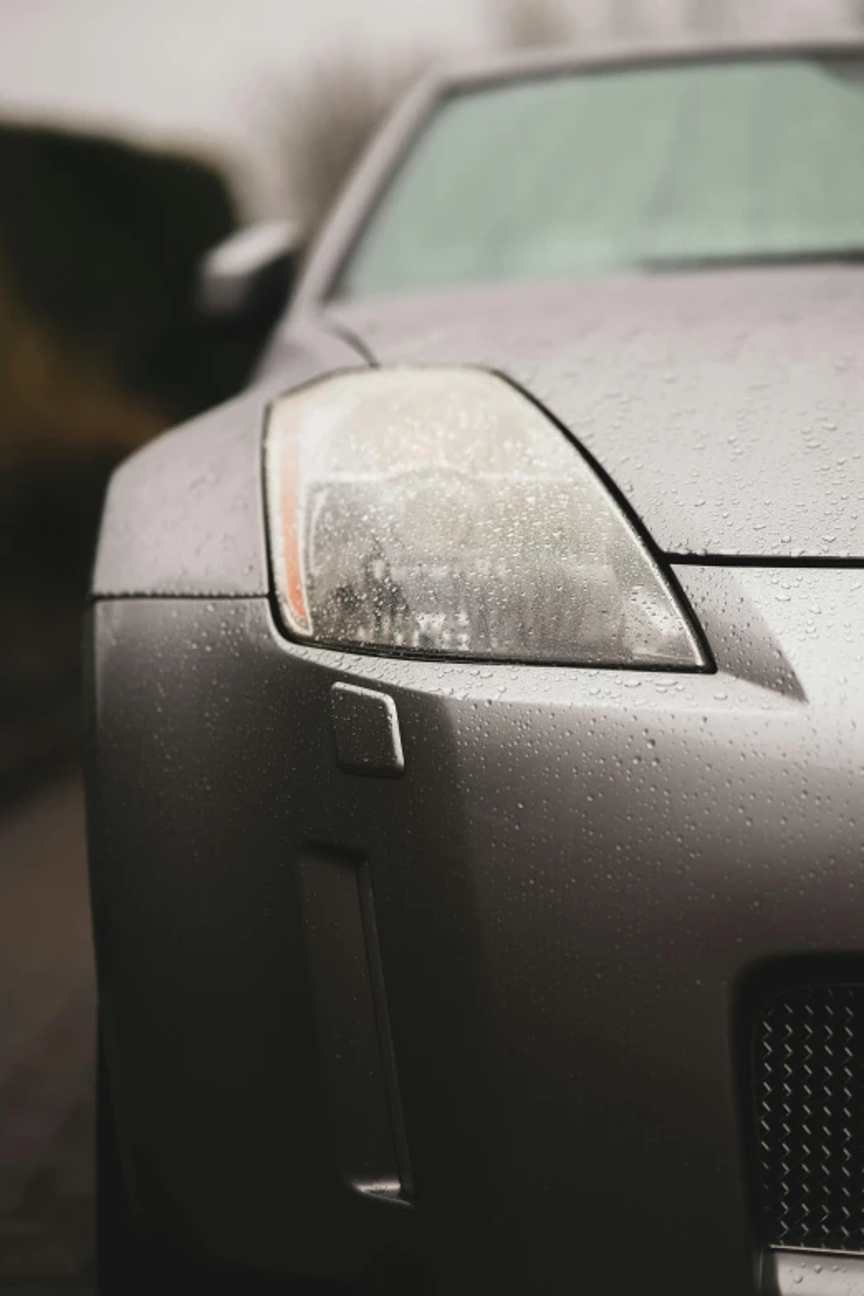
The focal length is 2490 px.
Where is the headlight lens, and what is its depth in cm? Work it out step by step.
Location: (456, 530)
Edges: (267, 447), (697, 636)
Span in pixels = √((697 − 267)² + (636 − 447)²) = 470 px
True span ≈ 43.0 cm
Depth = focal length × true span / span in pixels = 2490 × 43.0 / 470 = 227.8 cm
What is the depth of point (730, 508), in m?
2.225
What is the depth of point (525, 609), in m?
2.215
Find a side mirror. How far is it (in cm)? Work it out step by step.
Location: (249, 277)
Edges: (212, 321), (290, 225)
Span in pixels = √((290 − 212)² + (321 − 225)²) = 124 px
True span ≈ 16.8 cm
Depth = focal length × true span / span in pixels = 2490 × 16.8 / 124 = 337.4 cm
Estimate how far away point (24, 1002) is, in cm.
370.9
